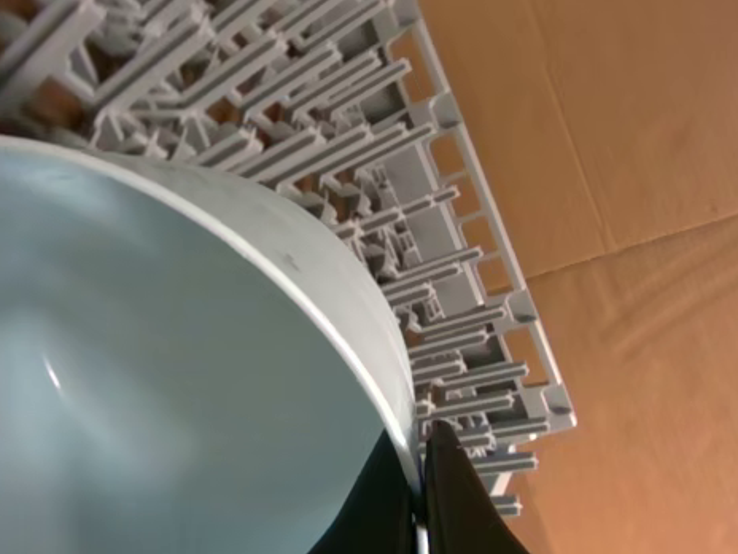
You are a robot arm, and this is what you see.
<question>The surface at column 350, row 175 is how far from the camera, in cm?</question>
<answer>44.2 centimetres.</answer>
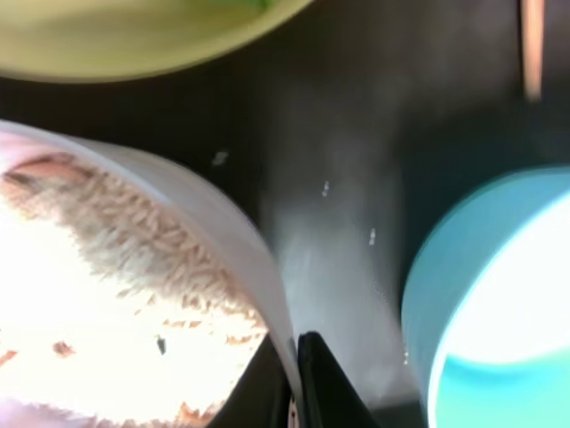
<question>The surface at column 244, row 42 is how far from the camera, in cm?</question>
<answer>11.1 centimetres.</answer>
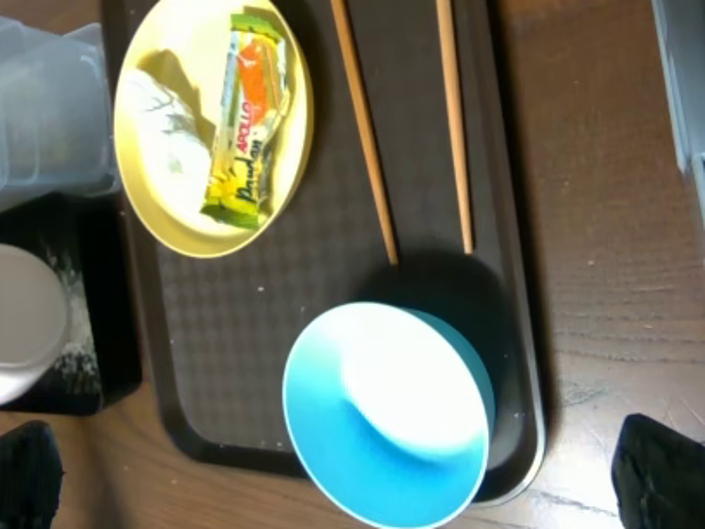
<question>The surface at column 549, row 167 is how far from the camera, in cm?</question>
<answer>27.8 centimetres.</answer>
